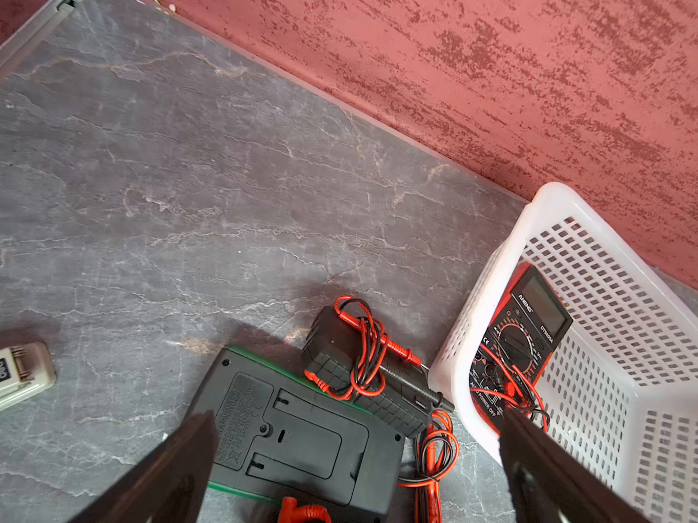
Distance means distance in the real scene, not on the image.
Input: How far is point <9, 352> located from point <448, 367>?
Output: 31.1 cm
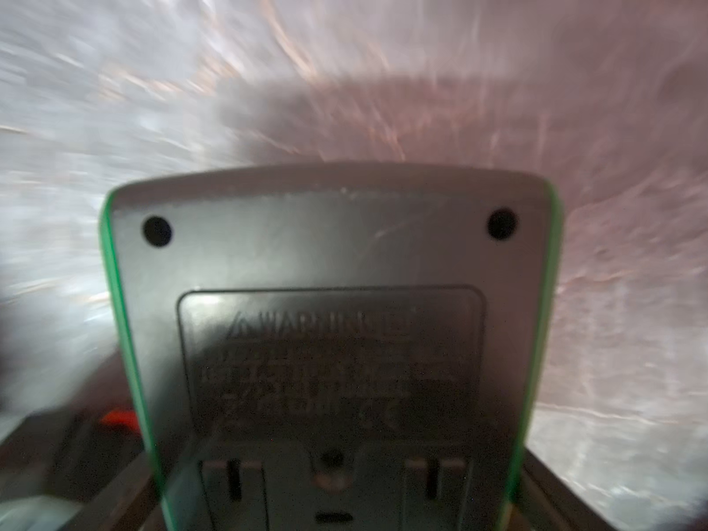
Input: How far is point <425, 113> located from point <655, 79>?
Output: 7.1 cm
